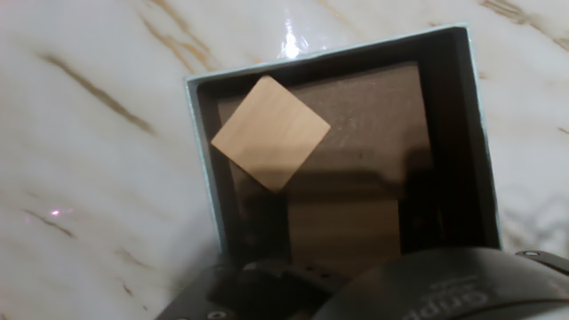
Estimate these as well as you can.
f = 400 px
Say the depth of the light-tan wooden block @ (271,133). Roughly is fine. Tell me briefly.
Its depth is about 0.22 meters.

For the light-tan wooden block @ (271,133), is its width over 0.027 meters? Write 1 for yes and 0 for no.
1

